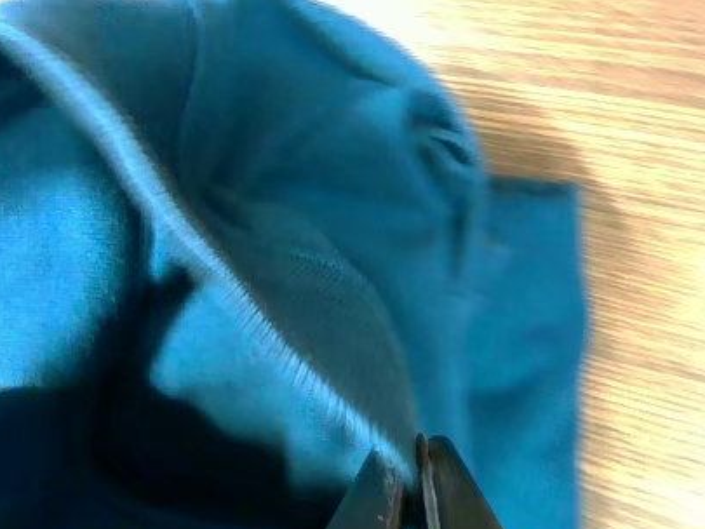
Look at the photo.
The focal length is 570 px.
> Give me the direct distance from the point at 523,430 to the point at 502,6. (in m)
around 0.171 meters
> Please report the distance between the lens and the point at 533,321. (in m)
around 0.203 meters
> Please tell me whether the point at 502,6 or the point at 65,294 is farther from the camera.
the point at 502,6
